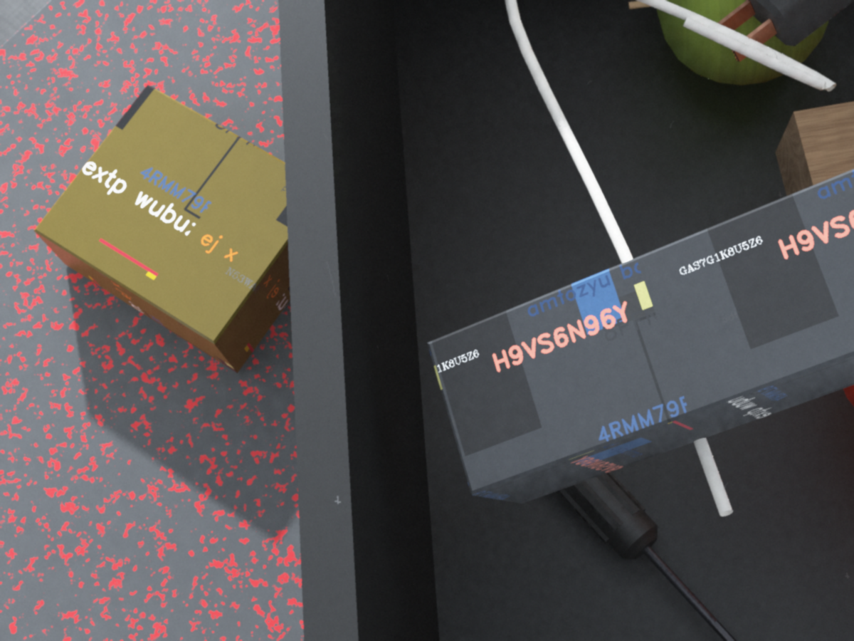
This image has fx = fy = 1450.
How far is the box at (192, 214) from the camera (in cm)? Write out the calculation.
True size ≈ 7.4 cm
Edges: (134, 308), (241, 138)
Size in pixels = √((241 − 134)² + (308 − 138)²) = 201 px
Distance = focal length × true size ÷ size in pixels = 1450 × 7.4 ÷ 201 = 53.4 cm
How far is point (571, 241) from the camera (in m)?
0.53
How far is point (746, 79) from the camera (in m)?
0.52
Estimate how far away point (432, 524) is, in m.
0.50
